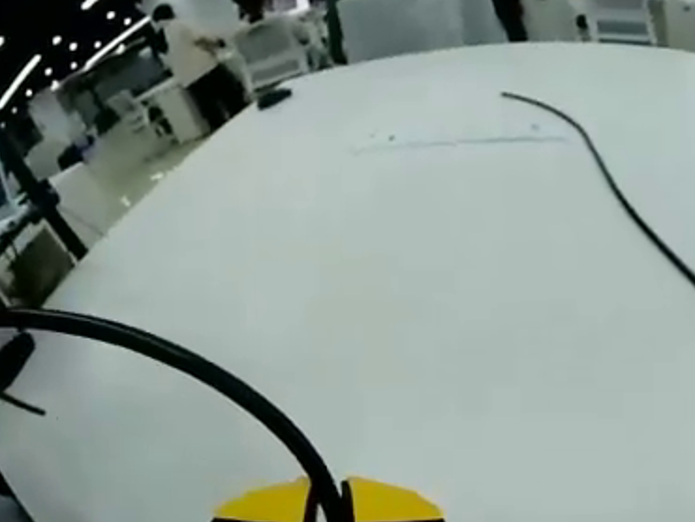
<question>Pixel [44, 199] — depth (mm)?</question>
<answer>Approx. 613 mm.</answer>
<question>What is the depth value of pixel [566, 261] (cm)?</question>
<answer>Approx. 28.1 cm.</answer>
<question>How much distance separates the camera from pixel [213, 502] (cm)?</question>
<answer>Approx. 21.1 cm.</answer>
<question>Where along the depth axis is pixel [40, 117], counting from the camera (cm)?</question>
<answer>Approx. 417.5 cm.</answer>
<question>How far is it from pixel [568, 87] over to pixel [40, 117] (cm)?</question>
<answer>Approx. 621.1 cm.</answer>
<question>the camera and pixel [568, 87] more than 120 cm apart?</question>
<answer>Nope.</answer>
